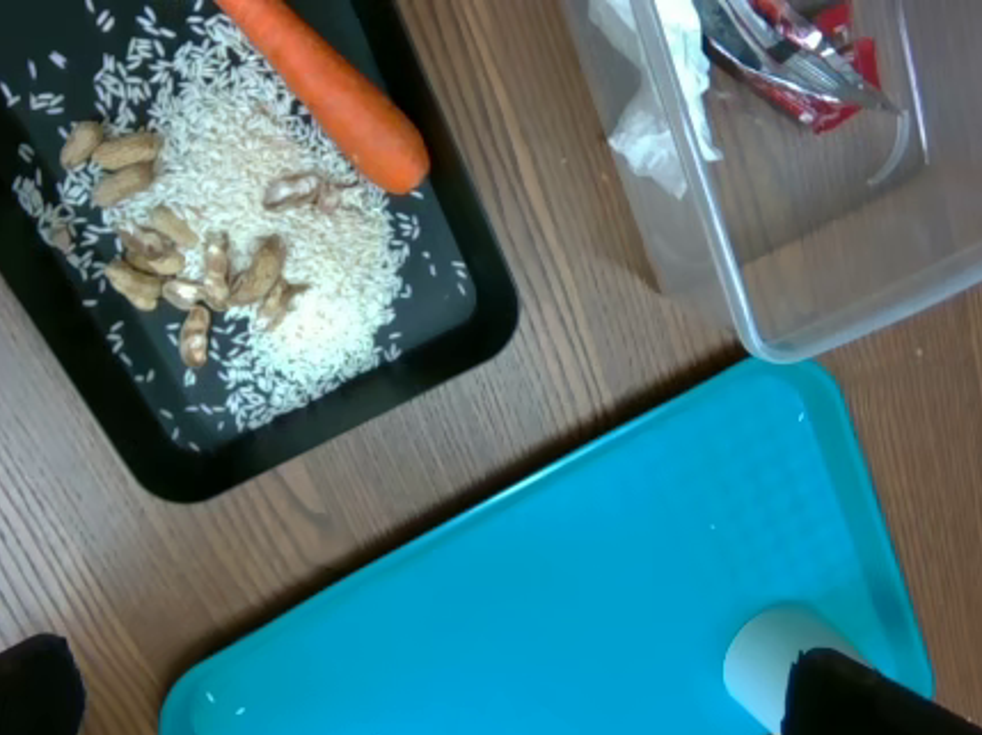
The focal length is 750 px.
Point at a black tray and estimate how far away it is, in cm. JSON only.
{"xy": [186, 454], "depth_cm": 35.9}
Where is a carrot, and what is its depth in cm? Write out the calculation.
Pixel: (365, 122)
Edges: (308, 105), (350, 63)
Span in pixels = sqrt((350 - 308)^2 + (105 - 63)^2) = 59 px
Physical span ≈ 2.4 cm
Depth = focal length * physical span / span in pixels = 750 * 2.4 / 59 = 30.5 cm
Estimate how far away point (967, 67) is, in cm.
35.6
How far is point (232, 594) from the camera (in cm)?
38.9
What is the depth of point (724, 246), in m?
0.281
